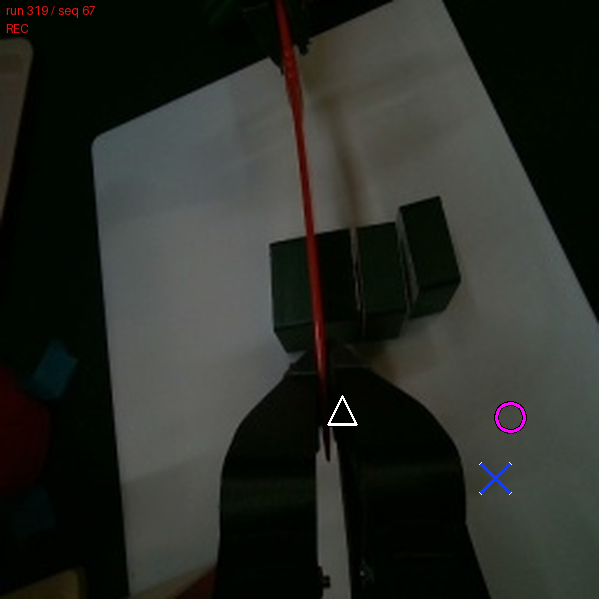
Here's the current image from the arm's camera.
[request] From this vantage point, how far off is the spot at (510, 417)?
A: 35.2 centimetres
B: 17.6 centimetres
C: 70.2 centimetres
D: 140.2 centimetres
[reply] B
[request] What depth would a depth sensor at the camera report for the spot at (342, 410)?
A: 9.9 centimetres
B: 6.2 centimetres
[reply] A
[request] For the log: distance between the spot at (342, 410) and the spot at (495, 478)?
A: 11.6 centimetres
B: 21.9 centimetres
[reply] A
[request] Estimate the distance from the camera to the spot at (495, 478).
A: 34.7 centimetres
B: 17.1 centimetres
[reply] B
